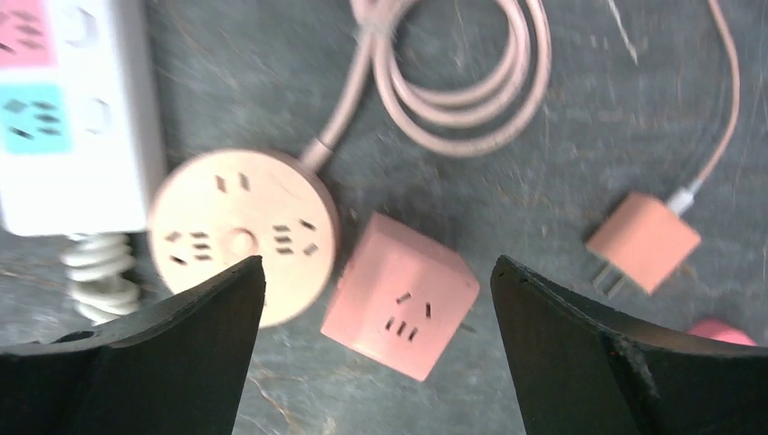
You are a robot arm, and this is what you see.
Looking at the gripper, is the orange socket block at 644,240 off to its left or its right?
Right
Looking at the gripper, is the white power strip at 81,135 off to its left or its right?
Left
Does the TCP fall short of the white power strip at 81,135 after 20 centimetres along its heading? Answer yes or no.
No
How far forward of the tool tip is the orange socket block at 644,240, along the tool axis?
5 centimetres
